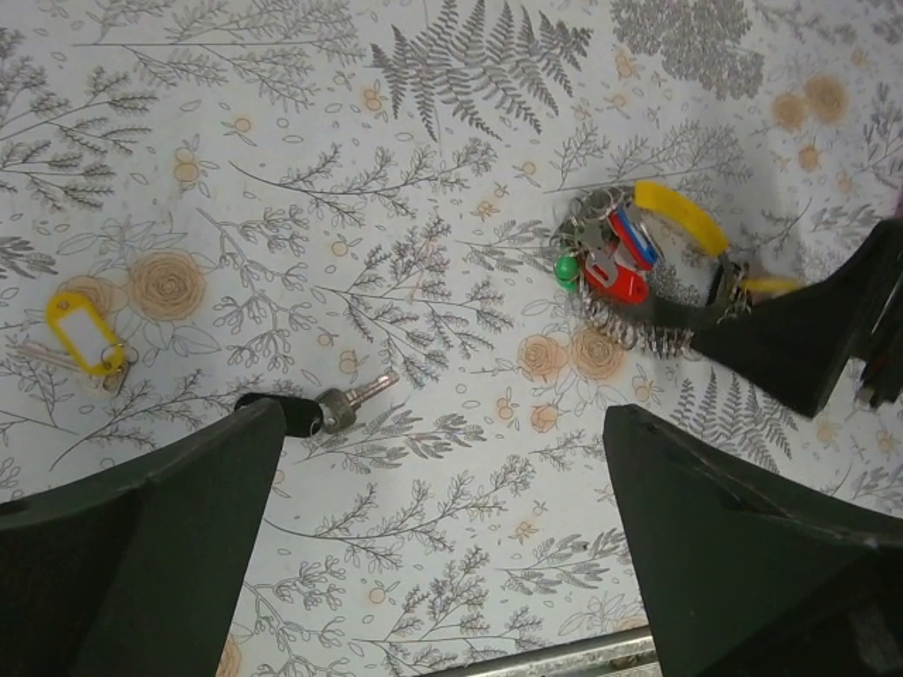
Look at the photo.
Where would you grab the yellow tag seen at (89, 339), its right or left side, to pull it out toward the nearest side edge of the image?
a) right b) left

b)

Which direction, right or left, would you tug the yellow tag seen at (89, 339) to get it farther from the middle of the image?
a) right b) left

b)

